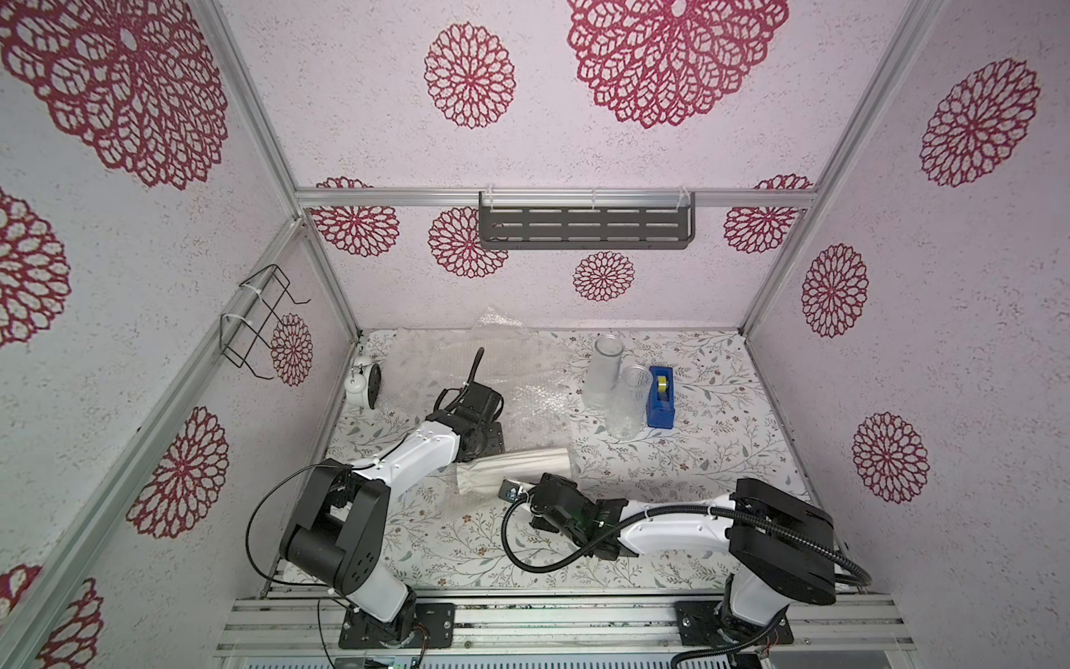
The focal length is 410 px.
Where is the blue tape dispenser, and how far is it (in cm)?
(660, 411), 98.1 cm
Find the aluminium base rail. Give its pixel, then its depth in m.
(259, 620), 0.768 m
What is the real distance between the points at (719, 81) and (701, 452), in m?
0.770
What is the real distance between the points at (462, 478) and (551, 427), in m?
0.261
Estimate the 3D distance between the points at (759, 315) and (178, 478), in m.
1.380
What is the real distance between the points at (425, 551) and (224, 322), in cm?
56.7
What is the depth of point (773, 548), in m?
0.442
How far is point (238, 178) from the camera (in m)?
0.785
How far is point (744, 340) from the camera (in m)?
1.253
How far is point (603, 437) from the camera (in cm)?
101.7
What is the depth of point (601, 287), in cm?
117.8
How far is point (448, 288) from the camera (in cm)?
116.1
